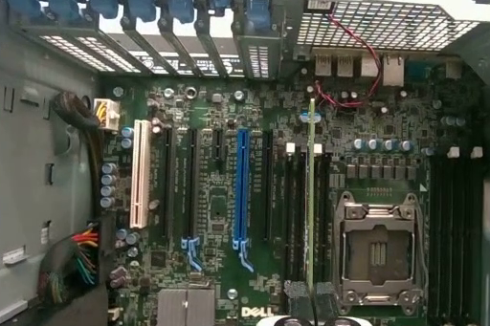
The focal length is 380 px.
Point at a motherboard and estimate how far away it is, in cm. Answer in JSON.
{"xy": [213, 191], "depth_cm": 31.4}
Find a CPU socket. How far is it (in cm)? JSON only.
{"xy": [378, 263], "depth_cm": 31.6}
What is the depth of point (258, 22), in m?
0.205
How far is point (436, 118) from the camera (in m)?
0.327
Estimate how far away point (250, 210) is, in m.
0.315
